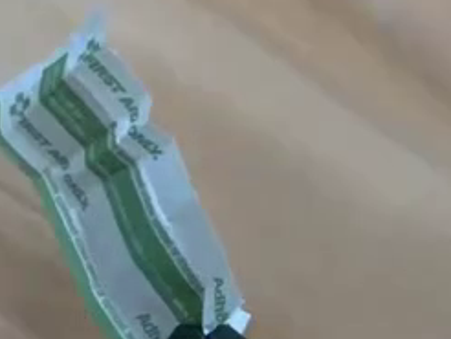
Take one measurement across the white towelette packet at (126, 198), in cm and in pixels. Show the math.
True size ~ 3.3 cm
Edges: (57, 236), (184, 167)
Size in the image = sqrt((184 - 57)**2 + (236 - 167)**2) = 145 px
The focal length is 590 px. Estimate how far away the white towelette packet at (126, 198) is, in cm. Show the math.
Distance = focal length * true size / size in the image = 590 * 3.3 / 145 = 13.4 cm
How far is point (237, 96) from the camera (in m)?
0.129
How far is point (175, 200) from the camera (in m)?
0.129
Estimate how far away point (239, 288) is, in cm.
13.3
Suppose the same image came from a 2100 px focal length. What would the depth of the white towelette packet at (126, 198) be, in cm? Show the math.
Distance = focal length * true size / size in the image = 2100 * 3.3 / 145 = 47.8 cm
